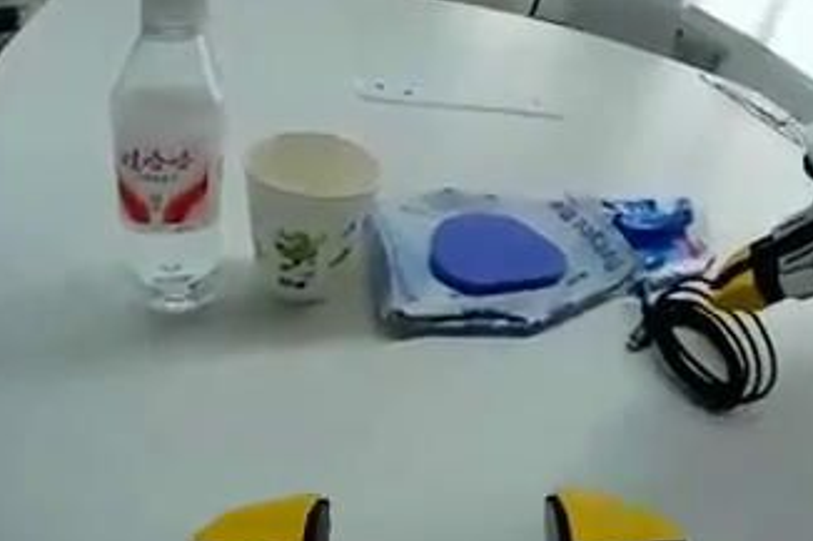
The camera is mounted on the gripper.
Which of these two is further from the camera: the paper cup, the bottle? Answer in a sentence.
I think the paper cup.
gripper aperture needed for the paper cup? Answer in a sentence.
I'd say 6.1 centimetres.
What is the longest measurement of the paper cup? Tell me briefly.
About 9.6 centimetres.
